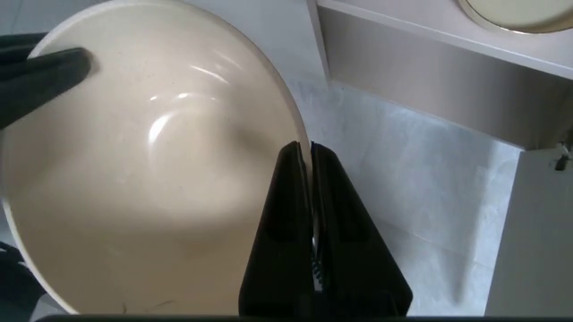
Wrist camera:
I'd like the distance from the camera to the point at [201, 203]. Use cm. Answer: Depth: 17.9 cm.
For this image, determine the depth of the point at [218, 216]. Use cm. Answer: Somewhere near 17.6 cm.
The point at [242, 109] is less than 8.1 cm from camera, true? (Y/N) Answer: N
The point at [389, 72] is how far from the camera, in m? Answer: It's about 0.582 m away.
